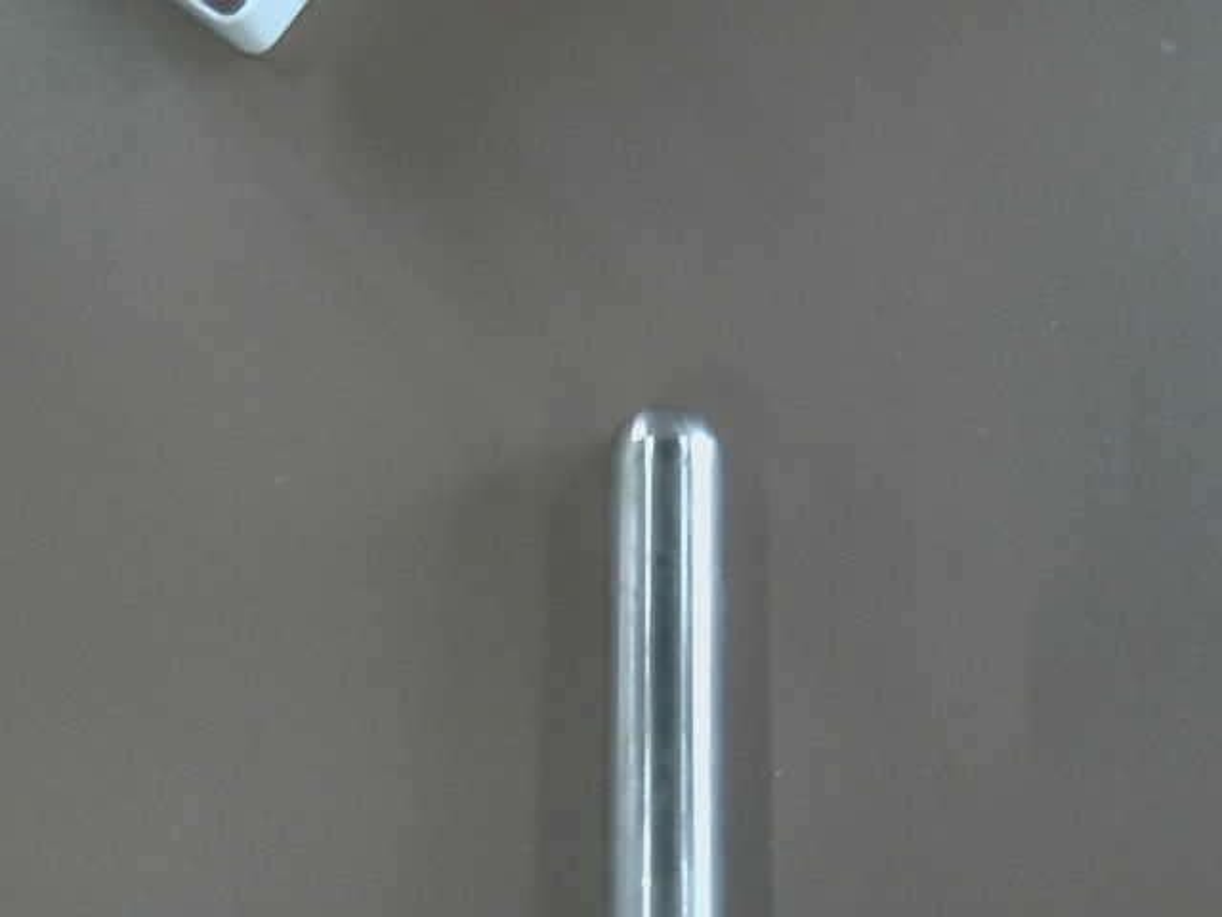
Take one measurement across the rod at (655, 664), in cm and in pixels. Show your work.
Actual size ≈ 2.1 cm
Endpoints: (614, 664), (719, 665)
Size in the image = √((719 - 614)² + (665 - 664)²) = 105 px
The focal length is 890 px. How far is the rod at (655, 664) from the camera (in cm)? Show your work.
Distance from the camera = focal length × actual size / size in the image = 890 × 2.1 / 105 = 17.8 cm
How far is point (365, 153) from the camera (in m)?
0.201
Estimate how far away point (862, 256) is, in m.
0.195
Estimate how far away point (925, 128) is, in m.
0.196
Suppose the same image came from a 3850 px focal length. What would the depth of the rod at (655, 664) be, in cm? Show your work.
Distance from the camera = focal length × actual size / size in the image = 3850 × 2.1 / 105 = 77.0 cm
